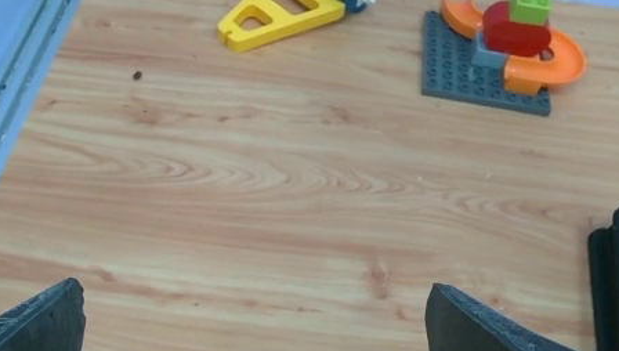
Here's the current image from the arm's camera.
How far does pixel (567, 250) lie from the point of view of this shot (cm)?

51.3

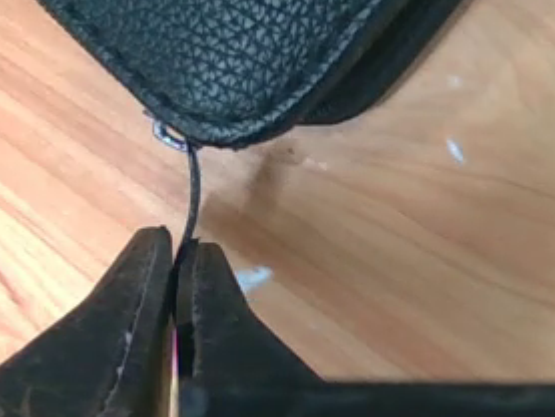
How far does pixel (497, 177) lie from the point of view of this shot (cm)?

13.7

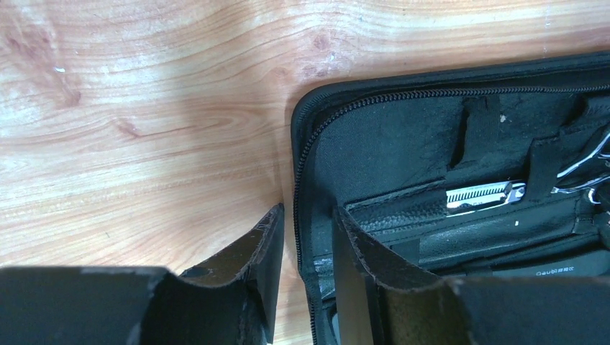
How far does pixel (566, 207) lie from the point of view of this shot (cm)?

19.4

